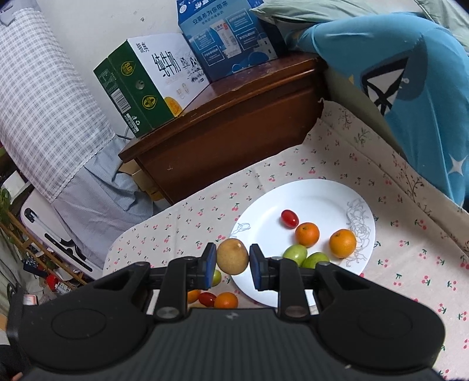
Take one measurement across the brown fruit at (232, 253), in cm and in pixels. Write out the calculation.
Actual size: about 2.5 cm
Opposite edges: (232, 238), (232, 275)
Size in the image = 275 - 238 = 37 px
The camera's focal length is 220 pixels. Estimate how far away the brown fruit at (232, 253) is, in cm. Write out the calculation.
Distance = focal length * actual size / size in the image = 220 * 2.5 / 37 = 14.9 cm
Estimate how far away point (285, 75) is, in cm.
34.8
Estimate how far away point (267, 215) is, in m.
0.34
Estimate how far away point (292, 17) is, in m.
0.34
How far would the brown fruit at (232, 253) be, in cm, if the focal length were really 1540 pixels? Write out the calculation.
Distance = focal length * actual size / size in the image = 1540 * 2.5 / 37 = 104.1 cm
